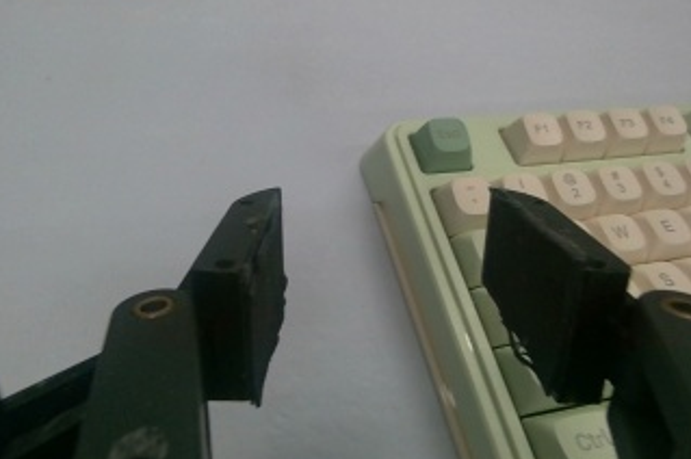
### If you cut the photo in half but wanted to keep the part of the keyboard @ (670, 176), which half would you keep, left or right?
Right

### Suppose another picture is butted against this photo's left edge. Is the keyboard @ (670, 176) nearer that shared border than the opposite edge?
No

